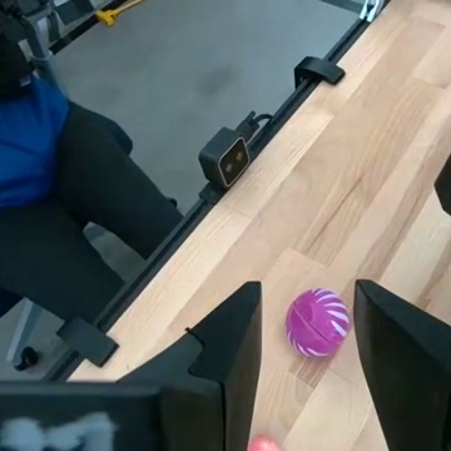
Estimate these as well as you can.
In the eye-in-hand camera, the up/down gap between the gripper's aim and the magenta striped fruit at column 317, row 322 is 127 millimeters down.
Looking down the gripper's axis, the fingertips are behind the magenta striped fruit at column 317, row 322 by 177 millimeters.
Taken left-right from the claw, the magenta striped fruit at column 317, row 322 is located 30 millimeters to the right.
